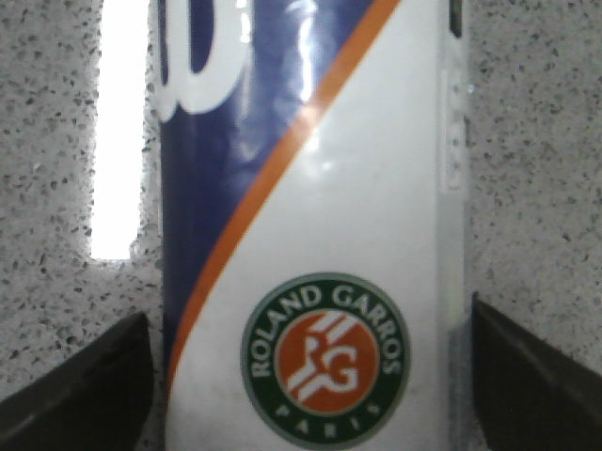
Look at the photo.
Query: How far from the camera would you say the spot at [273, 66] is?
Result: 7.8 cm.
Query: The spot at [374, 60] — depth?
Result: 8.0 cm or so.
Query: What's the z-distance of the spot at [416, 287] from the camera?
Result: 8.5 cm.
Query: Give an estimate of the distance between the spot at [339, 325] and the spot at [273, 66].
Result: Close to 4.6 cm.
